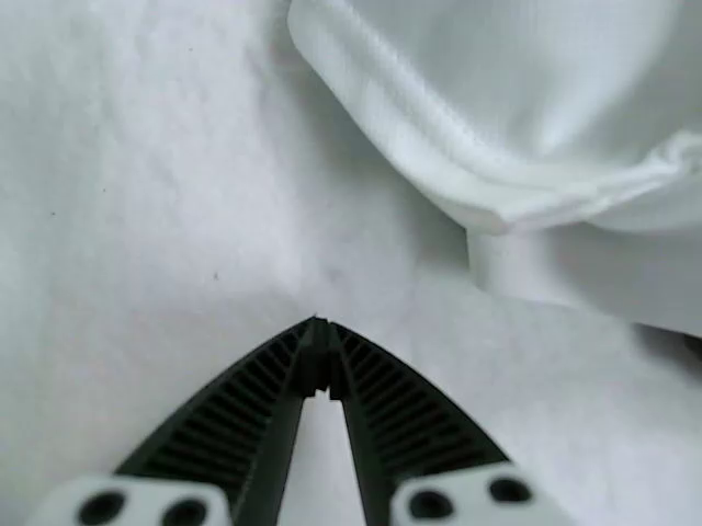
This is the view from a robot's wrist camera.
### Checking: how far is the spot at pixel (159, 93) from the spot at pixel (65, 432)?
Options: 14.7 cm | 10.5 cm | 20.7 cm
10.5 cm

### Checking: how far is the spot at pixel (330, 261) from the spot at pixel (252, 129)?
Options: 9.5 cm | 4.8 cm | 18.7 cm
4.8 cm

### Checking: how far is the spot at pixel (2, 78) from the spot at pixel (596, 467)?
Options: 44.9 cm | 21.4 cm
21.4 cm

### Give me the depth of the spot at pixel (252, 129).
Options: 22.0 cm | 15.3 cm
15.3 cm

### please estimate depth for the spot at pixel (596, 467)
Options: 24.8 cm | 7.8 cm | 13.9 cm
13.9 cm

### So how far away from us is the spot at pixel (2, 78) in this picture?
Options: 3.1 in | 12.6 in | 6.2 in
6.2 in

